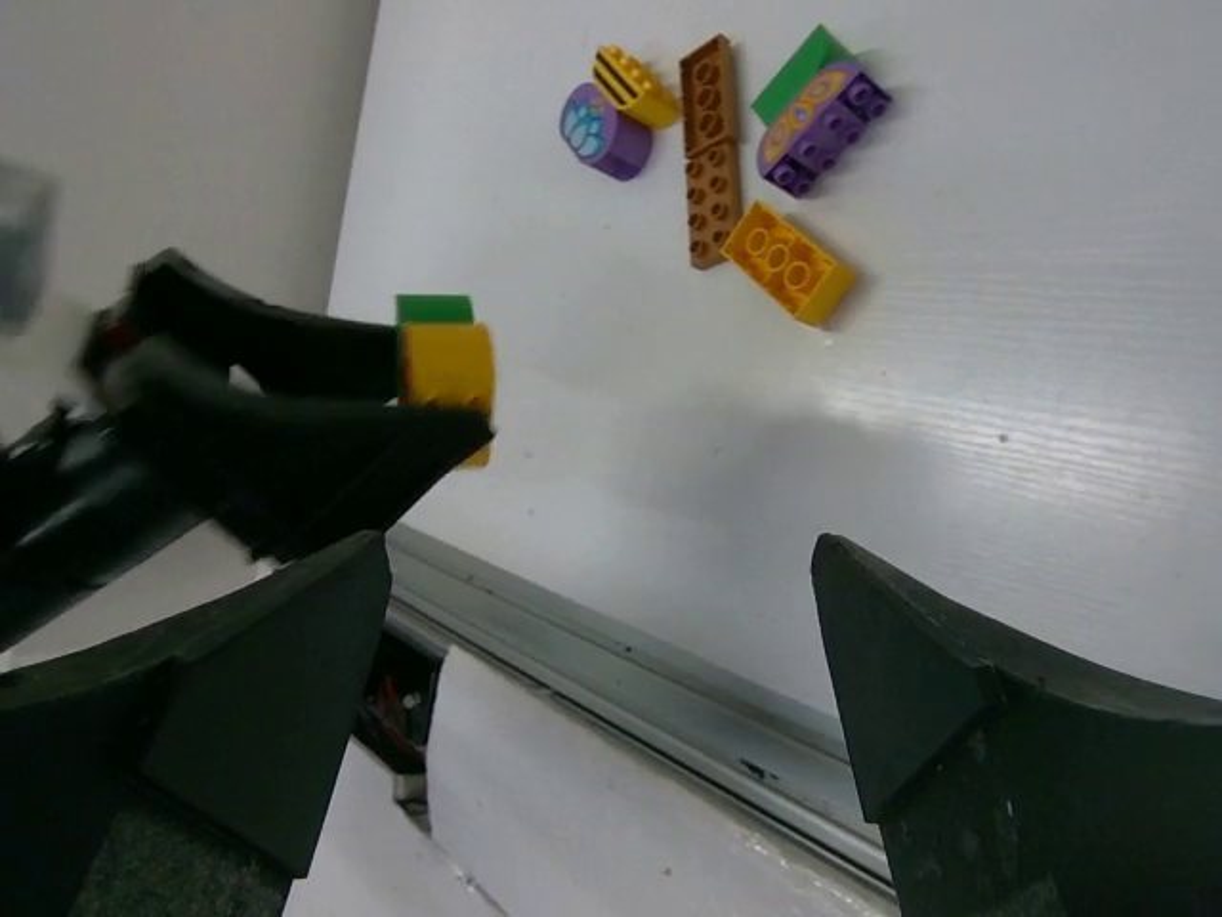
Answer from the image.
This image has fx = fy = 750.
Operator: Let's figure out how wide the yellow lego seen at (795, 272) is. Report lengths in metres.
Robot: 0.031 metres.
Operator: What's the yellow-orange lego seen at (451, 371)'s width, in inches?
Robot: 1.3 inches.
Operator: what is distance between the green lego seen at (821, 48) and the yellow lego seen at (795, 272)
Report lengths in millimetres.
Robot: 101 millimetres.
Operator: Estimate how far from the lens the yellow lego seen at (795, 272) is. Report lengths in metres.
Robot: 0.355 metres.
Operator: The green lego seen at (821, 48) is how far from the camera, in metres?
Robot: 0.341 metres.
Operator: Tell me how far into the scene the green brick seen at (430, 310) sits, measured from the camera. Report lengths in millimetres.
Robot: 302 millimetres.
